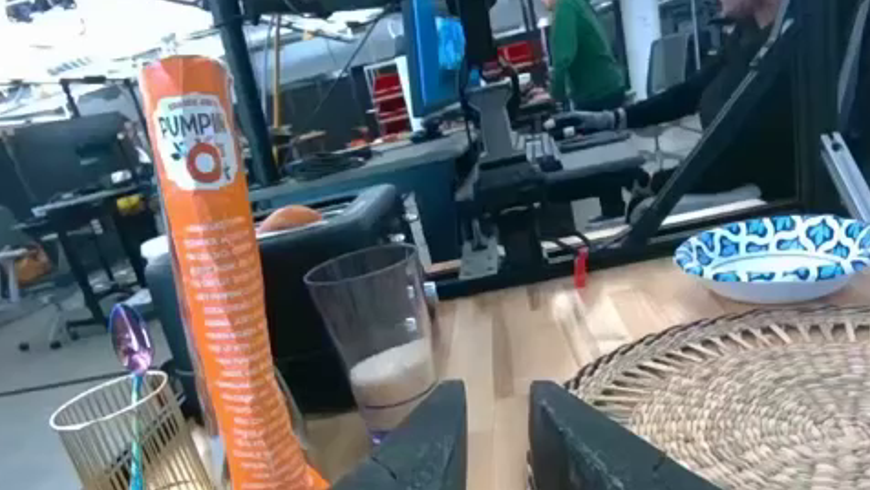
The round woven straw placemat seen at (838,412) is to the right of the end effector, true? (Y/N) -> Y
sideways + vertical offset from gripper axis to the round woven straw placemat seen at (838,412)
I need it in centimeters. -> The alignment correction needed for the round woven straw placemat seen at (838,412) in the gripper frame is 23.6 centimeters to the right and 13.5 centimeters down.
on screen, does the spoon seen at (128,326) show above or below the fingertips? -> In the picture, the spoon seen at (128,326) is above the fingertips.
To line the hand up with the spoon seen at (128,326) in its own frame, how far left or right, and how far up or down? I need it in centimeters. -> Aligning the claw with the spoon seen at (128,326) in the gripper frame takes 25.0 centimeters to the left and 11.4 centimeters down.
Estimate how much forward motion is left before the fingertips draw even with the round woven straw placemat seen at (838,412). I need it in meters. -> The round woven straw placemat seen at (838,412) is 0.227 meters ahead.
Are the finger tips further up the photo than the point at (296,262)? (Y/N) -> N.
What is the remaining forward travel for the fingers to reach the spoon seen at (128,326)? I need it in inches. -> 12.4 inches forward.
